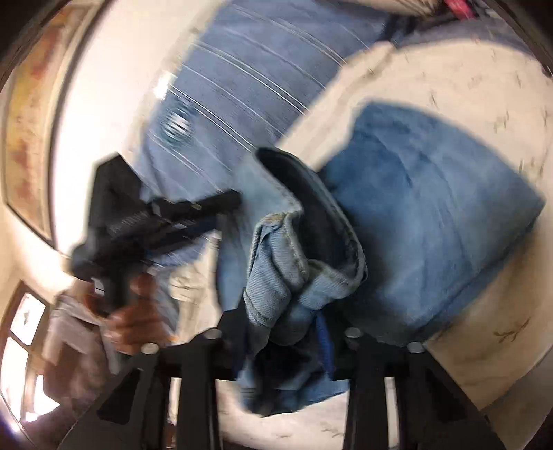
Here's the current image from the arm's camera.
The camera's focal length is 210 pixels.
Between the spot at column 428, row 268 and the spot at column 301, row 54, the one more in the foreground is the spot at column 428, row 268.
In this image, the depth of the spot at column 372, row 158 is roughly one hundred forty-seven millimetres.
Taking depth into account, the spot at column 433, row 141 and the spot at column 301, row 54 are four hundred twenty-five millimetres apart.
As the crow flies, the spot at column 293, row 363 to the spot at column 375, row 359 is sixty millimetres.
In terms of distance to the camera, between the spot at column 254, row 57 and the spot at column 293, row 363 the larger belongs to the spot at column 254, row 57.
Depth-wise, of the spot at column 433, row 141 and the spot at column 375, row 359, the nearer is the spot at column 375, row 359.
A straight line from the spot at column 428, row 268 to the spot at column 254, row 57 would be five hundred thirty-four millimetres long.
